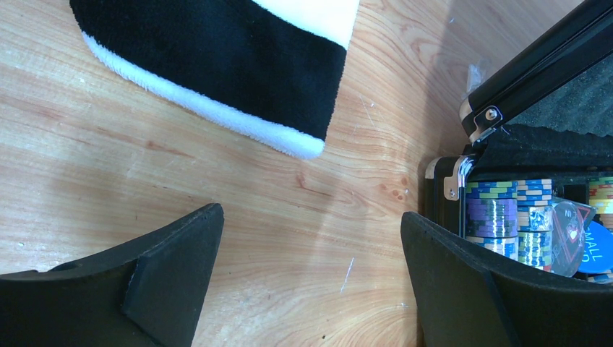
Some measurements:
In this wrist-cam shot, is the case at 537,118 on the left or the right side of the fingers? right
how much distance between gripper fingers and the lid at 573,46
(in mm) 138
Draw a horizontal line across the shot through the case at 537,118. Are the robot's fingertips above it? no
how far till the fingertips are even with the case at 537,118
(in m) 0.081
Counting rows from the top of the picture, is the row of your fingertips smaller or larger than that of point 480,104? larger
